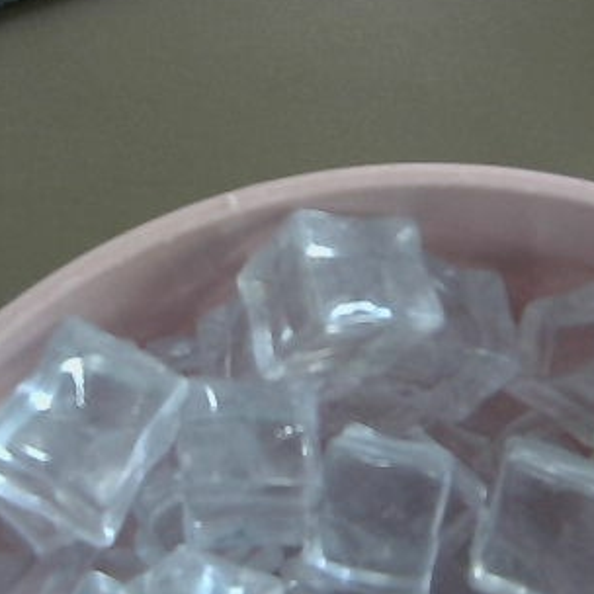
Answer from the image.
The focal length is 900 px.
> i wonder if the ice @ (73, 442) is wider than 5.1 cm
No.
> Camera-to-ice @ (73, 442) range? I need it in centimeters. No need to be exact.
14 cm.
